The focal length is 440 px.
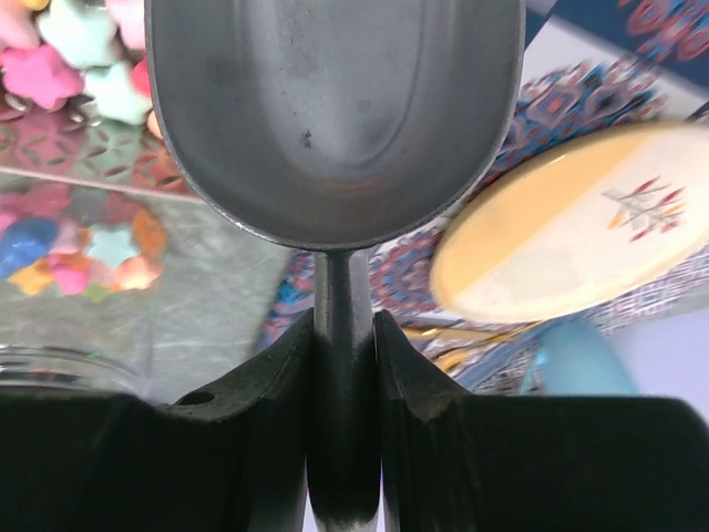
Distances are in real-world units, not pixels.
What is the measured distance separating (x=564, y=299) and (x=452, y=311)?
0.097 metres

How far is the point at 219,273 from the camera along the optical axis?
28.2 cm

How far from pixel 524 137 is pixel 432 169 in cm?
12.8

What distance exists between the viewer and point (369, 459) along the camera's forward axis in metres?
0.102

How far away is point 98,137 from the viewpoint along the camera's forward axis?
0.528ft

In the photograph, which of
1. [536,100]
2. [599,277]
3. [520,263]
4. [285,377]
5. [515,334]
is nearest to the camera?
[285,377]

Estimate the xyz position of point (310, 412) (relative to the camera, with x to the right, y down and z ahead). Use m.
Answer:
(-0.013, 0.038, 0.110)

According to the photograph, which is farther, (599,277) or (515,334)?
(515,334)

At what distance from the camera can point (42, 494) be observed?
3.0 centimetres

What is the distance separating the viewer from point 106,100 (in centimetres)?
15.5

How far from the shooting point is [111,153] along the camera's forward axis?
16.0 cm

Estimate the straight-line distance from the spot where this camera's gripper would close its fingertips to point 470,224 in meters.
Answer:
0.137

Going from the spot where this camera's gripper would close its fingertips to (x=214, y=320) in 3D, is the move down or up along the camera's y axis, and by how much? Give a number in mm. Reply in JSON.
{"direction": "down", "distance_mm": 25}

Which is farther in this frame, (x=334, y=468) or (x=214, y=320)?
(x=214, y=320)

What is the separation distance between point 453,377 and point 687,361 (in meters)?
0.265

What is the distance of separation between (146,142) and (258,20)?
0.257 ft

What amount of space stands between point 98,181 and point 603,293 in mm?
364

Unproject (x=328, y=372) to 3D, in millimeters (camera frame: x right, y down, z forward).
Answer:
(-9, 28, 111)

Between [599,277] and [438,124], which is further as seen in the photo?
[599,277]

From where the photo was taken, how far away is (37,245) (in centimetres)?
18.7

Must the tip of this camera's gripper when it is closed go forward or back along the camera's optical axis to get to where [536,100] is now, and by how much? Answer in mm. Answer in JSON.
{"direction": "forward", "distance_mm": 54}

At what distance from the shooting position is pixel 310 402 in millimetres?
112

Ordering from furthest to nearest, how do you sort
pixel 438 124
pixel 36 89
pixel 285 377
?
pixel 36 89 > pixel 438 124 > pixel 285 377

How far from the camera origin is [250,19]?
11.6 centimetres

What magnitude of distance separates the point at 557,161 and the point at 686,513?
0.226m

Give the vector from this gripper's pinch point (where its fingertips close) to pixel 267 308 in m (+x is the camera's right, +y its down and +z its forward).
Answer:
(-0.066, 0.015, 0.179)

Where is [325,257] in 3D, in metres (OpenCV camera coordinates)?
(-0.010, -0.002, 0.116)
